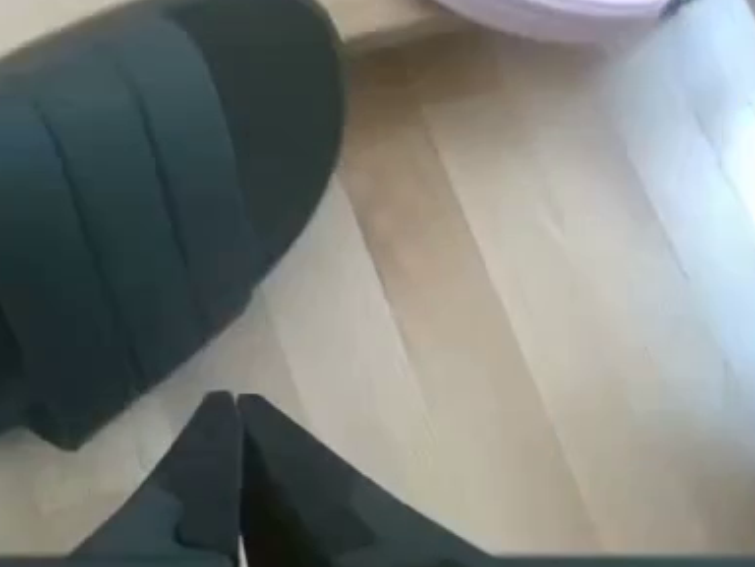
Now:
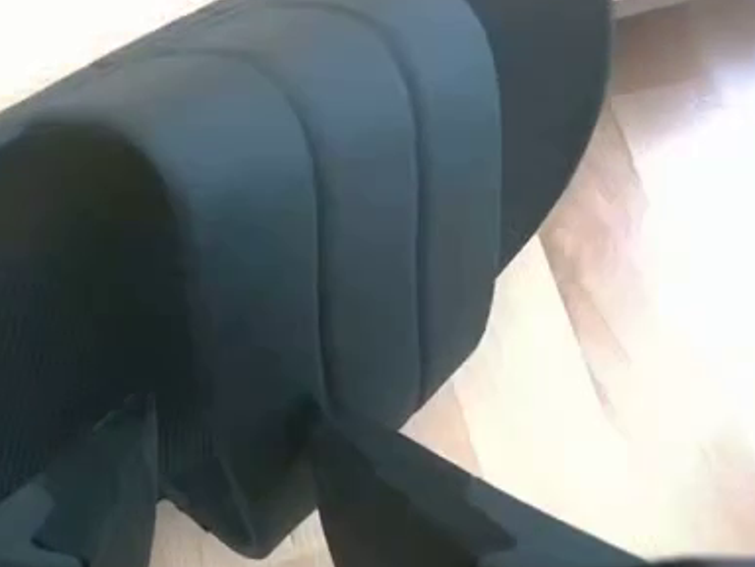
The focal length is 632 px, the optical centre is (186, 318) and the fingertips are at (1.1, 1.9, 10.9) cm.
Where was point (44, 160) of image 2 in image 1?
out of view
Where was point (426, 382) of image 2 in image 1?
[207, 331]
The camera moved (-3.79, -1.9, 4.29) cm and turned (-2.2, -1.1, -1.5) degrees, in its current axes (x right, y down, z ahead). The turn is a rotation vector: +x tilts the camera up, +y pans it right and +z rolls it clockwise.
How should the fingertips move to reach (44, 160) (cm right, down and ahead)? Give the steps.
In image 1: out of view, so can't triangulate
Depth by eye ≈ 9.6 cm
Right of the camera = (x - centre x) * depth / focal length = (44 - 186) * 9.6 / 632 = -2.2 cm
Down from the camera = (y - centre y) * depth / focal length = (160 - 318) * 9.6 / 632 = -2.4 cm
Offset = (right, down, depth) - fingertips = (-2.2, -2.4, 9.6) - (1.1, 1.9, 10.9) = (-3.3, -4.3, -1.3) cm
Is that point where the fingertips would close? no
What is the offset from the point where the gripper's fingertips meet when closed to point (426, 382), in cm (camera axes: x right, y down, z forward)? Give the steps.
In image 1: (207, 331)
Lens distortion: small
With the camera's turn undone = (207, 331) rotated by (2.2, 1.1, 1.5) degrees = (219, 307)
Parallax in x = 219 - 426 = -207 px
Pixels from centre = 219 - 186 = 33 px
Depth = (focal length * move right - pixels from centre * move ahead) / parallax = (632 * (-3.79) - 33 * 4.29) / (-207) = (-2395.28 - 141.57) / (-207) = -2536.85 / (-207) = 12.3 cm
Right of the camera = (x - centre x) * depth / focal length = (426 - 186) * 12.3 / 632 = 4.7 cm
Down from the camera = (y - centre y) * depth / focal length = (382 - 318) * 12.3 / 632 = 1.2 cm
Offset = (right, down, depth) - fingertips = (4.7, 1.2, 12.3) - (1.1, 1.9, 10.9) = (3.6, -0.7, 1.4) cm
Is that point where the fingertips would close? no
